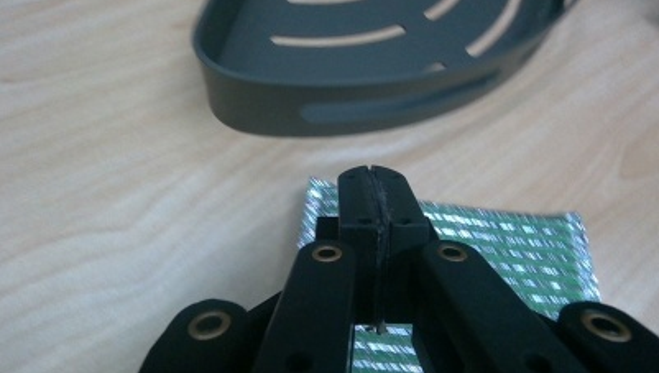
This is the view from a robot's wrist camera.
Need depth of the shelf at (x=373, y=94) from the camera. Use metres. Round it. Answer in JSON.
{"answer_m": 0.16}
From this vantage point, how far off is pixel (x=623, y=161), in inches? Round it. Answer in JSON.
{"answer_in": 8}
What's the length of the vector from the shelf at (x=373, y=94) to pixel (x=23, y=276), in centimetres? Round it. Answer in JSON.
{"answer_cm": 17}
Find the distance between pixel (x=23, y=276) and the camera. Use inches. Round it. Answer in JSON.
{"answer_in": 6}
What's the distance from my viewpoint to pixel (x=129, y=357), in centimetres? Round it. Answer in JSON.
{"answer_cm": 13}
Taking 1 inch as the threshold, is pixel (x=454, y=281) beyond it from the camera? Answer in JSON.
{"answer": true}
